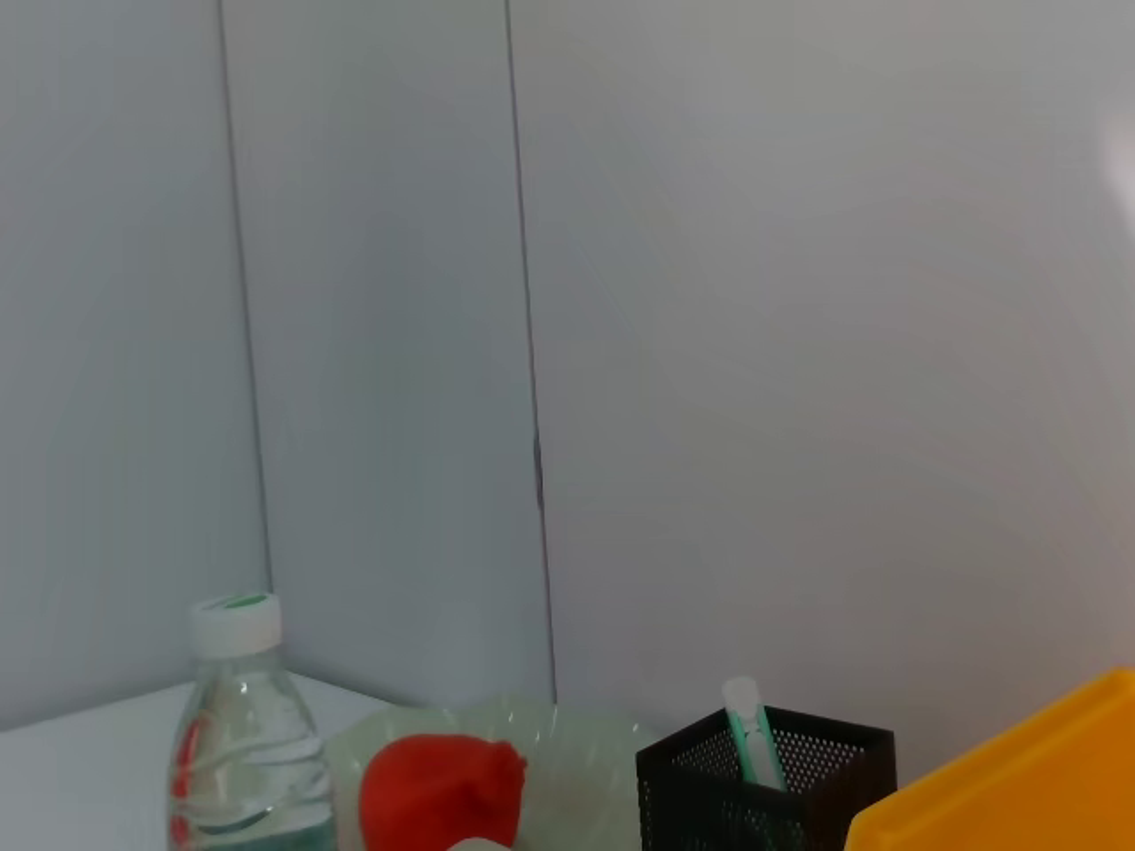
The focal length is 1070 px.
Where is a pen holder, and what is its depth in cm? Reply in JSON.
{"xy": [696, 798], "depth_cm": 38.7}
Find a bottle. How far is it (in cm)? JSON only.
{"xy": [250, 779], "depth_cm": 38.9}
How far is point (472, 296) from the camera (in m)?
0.72
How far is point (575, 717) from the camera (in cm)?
63.5
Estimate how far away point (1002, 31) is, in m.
0.46
